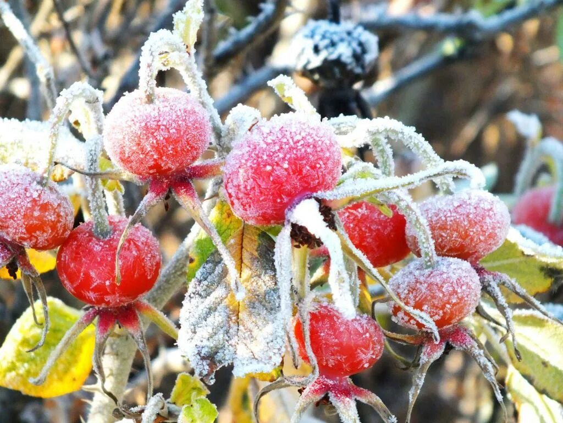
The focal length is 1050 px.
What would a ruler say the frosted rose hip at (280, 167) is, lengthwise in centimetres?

2.3

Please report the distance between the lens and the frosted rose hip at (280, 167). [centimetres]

19.6

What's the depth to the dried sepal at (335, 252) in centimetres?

18.8

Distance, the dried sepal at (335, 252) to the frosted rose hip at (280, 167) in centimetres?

2.0

